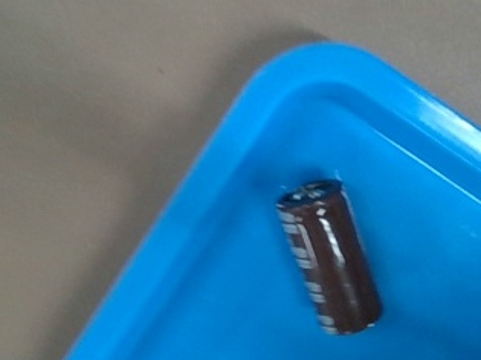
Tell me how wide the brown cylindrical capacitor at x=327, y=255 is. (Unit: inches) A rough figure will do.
about 1 in
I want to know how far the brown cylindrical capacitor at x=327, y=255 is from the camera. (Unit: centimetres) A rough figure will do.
about 24 cm
